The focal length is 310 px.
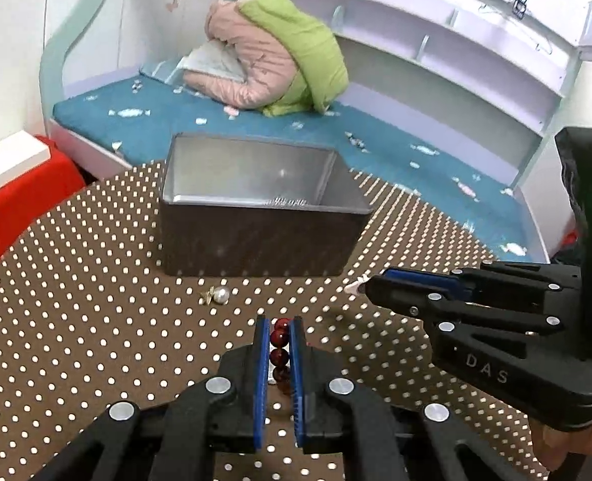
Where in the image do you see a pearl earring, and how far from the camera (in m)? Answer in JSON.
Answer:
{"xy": [220, 296], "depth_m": 0.202}

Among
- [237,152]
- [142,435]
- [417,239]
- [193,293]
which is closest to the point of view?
[142,435]

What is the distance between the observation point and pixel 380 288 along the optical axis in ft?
0.57

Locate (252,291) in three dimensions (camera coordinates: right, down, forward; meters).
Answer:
(-0.031, 0.037, 0.222)

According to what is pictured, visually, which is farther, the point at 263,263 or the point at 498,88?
the point at 498,88

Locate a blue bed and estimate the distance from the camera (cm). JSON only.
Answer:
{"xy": [328, 133], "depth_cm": 120.0}

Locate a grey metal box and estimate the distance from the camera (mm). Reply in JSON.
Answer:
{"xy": [258, 210], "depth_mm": 187}

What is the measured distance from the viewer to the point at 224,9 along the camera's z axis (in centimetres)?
103.4

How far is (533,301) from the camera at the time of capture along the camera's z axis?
131 millimetres

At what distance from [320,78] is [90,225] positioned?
1189mm

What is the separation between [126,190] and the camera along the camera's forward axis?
0.27 m

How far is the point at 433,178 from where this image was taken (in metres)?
1.16

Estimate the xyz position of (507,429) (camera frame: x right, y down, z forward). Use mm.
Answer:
(175, 151, 173)

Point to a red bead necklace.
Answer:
[278,351]

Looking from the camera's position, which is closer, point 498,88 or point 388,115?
point 498,88

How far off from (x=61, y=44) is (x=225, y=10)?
2.325 ft

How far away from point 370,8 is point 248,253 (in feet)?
5.18

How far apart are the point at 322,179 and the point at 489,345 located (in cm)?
21.5

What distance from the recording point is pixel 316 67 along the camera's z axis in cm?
113.6

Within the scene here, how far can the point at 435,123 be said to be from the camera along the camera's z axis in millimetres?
1415

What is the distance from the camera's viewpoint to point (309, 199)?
305 mm
